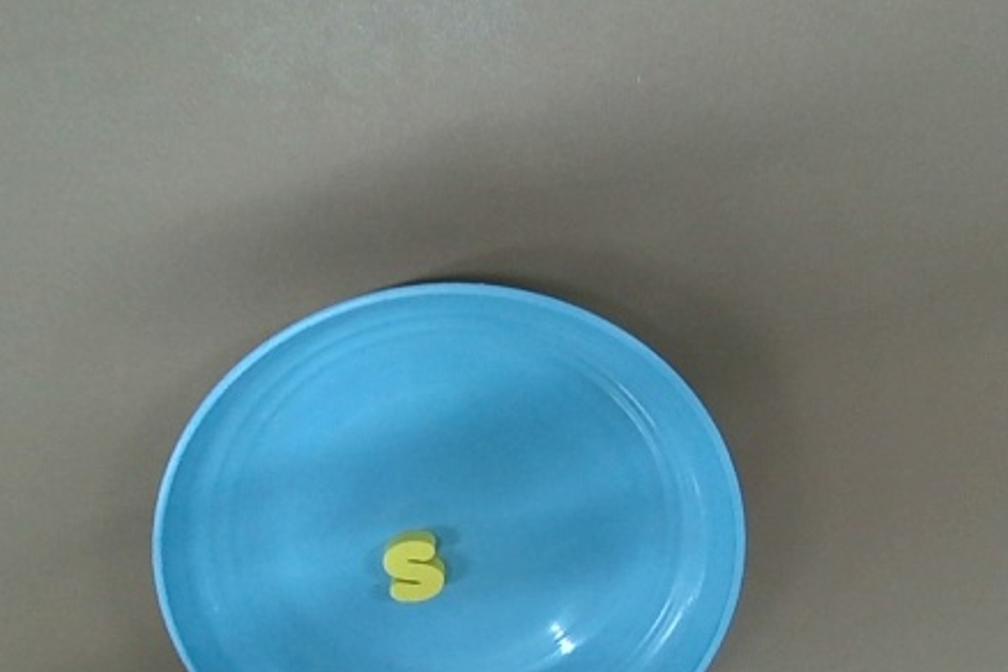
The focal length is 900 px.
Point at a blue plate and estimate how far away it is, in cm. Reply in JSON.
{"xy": [486, 417], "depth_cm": 29.8}
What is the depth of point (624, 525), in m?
0.315
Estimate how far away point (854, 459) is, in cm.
32.2
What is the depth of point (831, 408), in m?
0.314
